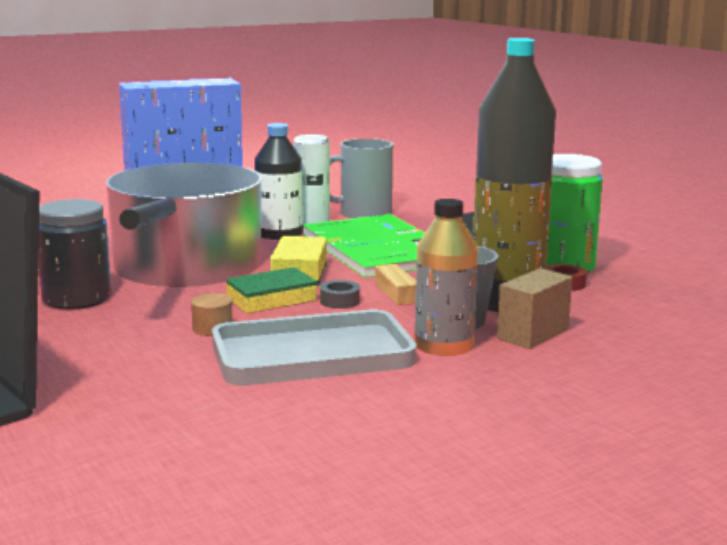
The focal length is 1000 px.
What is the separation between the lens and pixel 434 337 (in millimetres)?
1049

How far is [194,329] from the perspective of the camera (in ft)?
3.617

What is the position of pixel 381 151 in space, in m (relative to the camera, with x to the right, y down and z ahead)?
(0.027, -0.184, 1.517)

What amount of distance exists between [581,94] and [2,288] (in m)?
2.152

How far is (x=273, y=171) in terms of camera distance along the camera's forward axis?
4.620 ft

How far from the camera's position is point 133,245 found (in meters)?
1.242

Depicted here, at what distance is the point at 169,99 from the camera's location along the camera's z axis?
4.578ft

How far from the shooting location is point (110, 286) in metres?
1.200

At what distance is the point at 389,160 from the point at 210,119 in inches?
11.24

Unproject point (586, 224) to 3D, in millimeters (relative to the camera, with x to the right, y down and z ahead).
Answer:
(285, -62, 1277)

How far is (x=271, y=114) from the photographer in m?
2.434

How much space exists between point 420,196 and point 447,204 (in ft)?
2.188

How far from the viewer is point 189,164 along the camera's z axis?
4.566ft

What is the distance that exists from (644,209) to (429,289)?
0.712 meters

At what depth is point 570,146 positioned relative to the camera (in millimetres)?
2092

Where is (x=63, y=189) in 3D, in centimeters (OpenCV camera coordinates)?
(-51.4, -14.2, 170.4)
